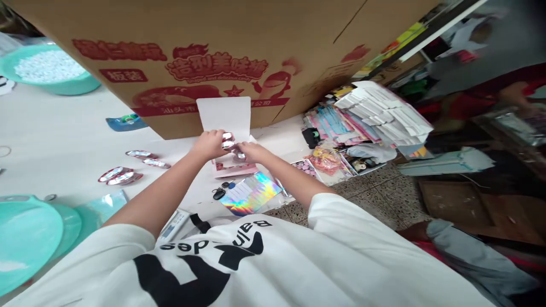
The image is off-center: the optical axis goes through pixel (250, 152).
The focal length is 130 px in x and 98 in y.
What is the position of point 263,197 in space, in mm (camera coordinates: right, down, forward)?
(61, 280, 631)

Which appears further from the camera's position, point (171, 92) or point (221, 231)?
point (171, 92)

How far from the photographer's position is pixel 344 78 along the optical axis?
640 mm

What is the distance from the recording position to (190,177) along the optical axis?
1.030ft

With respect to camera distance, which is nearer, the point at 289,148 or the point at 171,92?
the point at 171,92

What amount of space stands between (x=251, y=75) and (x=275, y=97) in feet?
0.524

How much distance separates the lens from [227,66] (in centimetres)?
33.1

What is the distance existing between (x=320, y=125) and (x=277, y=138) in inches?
10.34

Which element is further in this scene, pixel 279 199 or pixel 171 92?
pixel 279 199

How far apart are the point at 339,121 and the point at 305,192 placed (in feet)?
1.902

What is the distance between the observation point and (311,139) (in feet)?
2.555

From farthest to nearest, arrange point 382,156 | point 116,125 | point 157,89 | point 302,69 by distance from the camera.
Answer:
point 382,156 > point 116,125 > point 302,69 > point 157,89

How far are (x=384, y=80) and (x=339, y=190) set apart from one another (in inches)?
79.77

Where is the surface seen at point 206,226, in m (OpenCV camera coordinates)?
(-0.101, 0.229, 0.313)

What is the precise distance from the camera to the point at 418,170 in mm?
1765

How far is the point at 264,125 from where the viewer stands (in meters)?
0.783

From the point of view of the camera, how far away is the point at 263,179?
664mm

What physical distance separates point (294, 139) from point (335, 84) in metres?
0.397

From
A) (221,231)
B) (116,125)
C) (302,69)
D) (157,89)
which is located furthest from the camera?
(116,125)

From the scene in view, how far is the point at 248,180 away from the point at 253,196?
0.098m

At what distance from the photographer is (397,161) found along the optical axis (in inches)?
78.94

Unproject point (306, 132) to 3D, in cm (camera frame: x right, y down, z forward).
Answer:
(32.9, -15.6, 78.4)

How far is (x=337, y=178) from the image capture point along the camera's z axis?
758 millimetres
